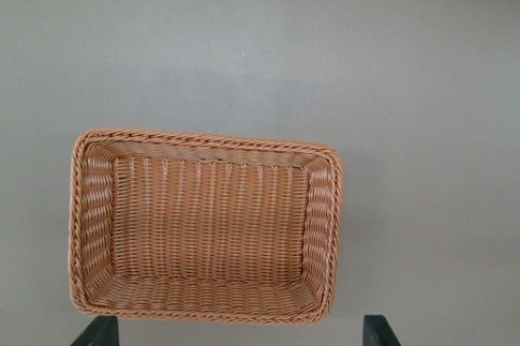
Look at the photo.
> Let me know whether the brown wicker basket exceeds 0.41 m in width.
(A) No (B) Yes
A
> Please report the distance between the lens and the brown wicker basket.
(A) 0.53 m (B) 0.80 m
A
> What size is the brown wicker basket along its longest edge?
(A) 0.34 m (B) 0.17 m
A
